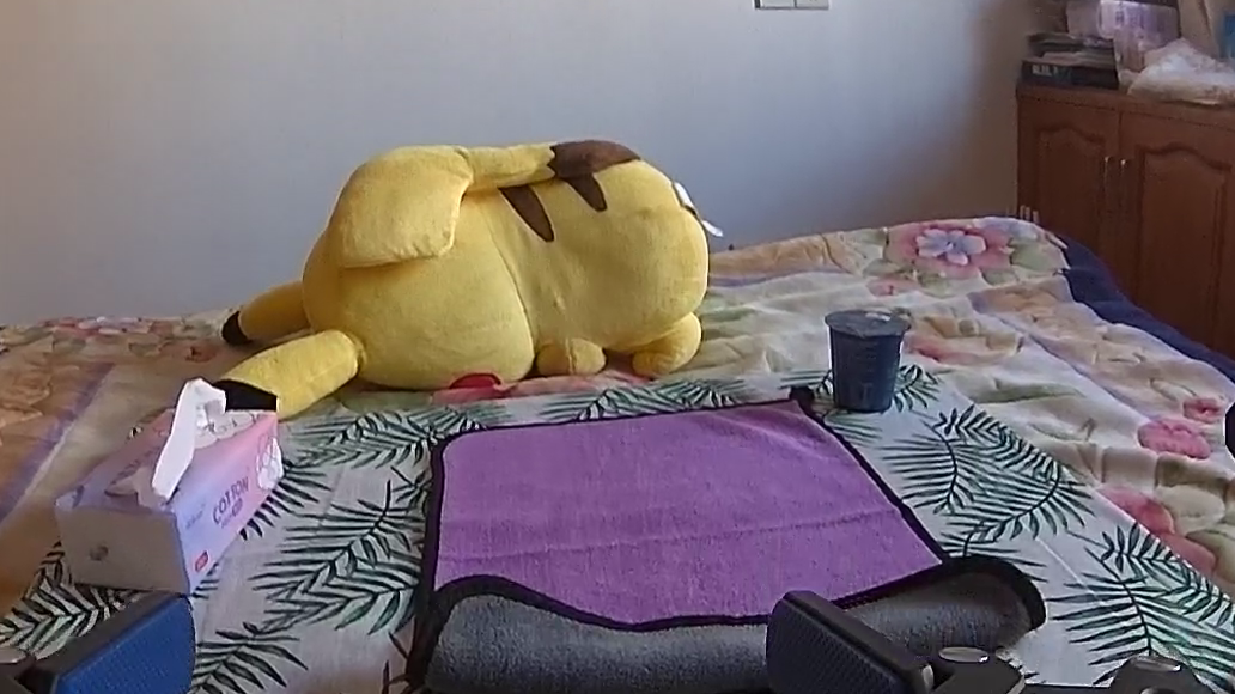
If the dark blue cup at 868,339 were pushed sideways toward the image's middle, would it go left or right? left
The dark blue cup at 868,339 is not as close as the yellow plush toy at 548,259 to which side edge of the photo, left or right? left
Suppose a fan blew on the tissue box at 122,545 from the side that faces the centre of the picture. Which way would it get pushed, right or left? left
